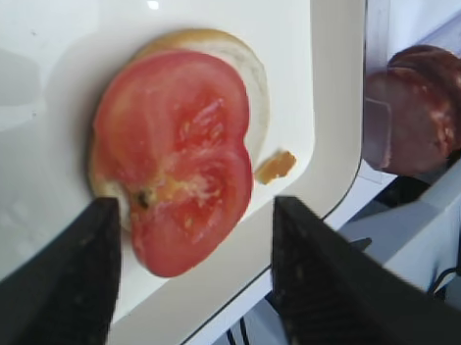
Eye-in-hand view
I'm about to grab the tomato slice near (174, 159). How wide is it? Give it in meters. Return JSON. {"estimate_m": 0.059}
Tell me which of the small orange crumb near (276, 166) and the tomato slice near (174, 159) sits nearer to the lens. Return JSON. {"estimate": "tomato slice"}
